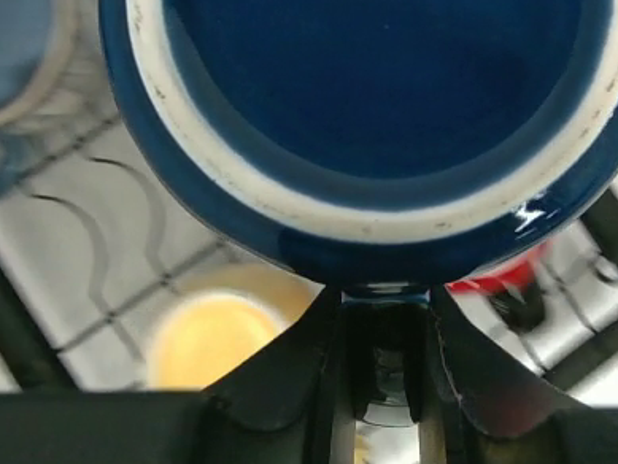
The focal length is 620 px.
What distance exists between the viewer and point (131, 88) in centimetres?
8.7

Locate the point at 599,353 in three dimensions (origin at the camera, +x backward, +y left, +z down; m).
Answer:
(-0.305, -0.149, 0.063)

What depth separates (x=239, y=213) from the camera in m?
0.09

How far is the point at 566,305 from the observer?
0.35 metres

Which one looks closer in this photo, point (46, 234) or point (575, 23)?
point (575, 23)

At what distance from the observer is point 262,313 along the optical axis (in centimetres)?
23.4

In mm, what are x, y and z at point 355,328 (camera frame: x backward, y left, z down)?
(-114, -9, 18)

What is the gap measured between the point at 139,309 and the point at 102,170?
0.254ft

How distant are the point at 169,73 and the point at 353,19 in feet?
0.09

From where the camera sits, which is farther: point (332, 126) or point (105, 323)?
point (105, 323)

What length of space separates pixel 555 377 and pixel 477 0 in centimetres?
27.5

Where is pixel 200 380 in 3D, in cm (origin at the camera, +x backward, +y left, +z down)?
(-23.3, 3.9, 5.4)

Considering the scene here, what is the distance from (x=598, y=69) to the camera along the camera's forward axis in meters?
0.08

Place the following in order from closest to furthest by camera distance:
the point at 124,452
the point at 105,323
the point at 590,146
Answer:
the point at 124,452 → the point at 590,146 → the point at 105,323

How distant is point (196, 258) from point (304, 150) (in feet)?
0.89

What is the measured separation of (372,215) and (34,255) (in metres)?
0.31

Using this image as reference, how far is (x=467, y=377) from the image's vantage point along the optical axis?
0.08 m

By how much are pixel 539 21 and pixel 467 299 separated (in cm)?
27.1

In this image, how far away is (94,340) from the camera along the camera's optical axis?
34.7 cm

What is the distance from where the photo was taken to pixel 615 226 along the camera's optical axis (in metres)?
0.31

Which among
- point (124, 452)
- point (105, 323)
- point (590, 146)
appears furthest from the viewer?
point (105, 323)

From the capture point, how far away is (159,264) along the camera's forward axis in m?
0.35

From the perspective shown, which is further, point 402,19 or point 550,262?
point 550,262
